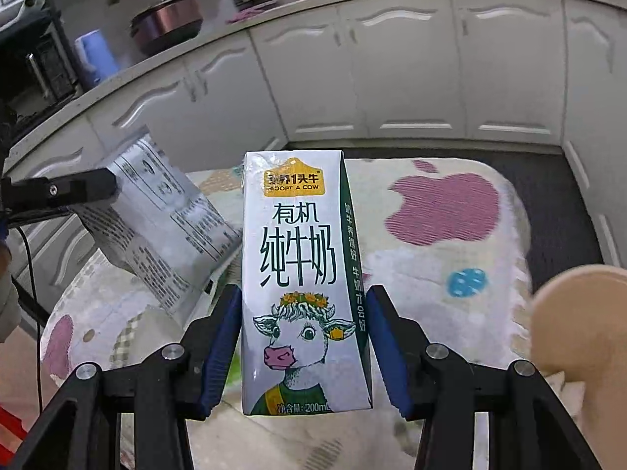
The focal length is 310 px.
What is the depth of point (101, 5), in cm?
95.2
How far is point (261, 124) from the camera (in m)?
1.425
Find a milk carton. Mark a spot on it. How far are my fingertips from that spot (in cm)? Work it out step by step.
Where the fingertips would meet: pixel (300, 300), depth ~ 12.9 cm
Milk carton: pixel (305, 352), depth ~ 10.1 cm
Forward = object depth - fingertip depth = 10.1 - 12.9 = -2.8 cm
Right of the fingertips ~ 0.2 cm
Down from the fingertips ~ 1.2 cm
Distance = sqrt(forward**2 + right**2 + down**2) = sqrt((-2.8)**2 + 0.2**2 + 1.2**2) = 3.1 cm
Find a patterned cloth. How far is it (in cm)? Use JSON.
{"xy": [442, 230], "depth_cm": 26.7}
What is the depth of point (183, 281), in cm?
17.6
